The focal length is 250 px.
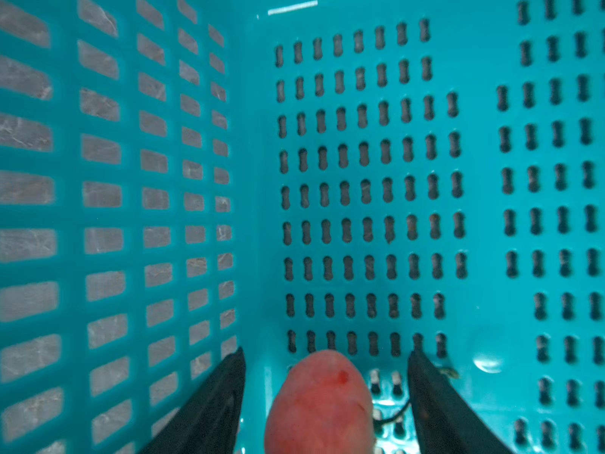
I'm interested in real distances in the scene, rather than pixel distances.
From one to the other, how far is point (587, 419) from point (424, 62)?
14.1 centimetres

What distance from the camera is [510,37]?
0.09 meters

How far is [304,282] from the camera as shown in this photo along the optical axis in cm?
11.3

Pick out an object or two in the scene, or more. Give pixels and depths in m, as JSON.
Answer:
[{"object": "pink fruit", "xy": [320, 405], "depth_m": 0.080}]

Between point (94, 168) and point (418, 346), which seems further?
point (418, 346)

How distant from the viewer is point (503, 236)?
0.305 feet

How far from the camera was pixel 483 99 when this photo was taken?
0.309 ft

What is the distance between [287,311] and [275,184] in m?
0.05

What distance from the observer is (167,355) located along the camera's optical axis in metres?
0.08

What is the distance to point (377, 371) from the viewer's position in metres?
0.11

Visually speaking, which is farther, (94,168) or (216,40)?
(216,40)

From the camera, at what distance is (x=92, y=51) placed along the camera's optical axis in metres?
0.07

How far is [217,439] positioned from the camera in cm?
8.1

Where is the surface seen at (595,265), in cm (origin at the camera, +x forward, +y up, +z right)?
(8.7, -1.3, 10.8)

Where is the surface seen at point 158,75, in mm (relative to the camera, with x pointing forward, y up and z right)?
(84, 45, -45)

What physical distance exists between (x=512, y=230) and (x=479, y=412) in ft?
0.22

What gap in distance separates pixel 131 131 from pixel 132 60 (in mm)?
20
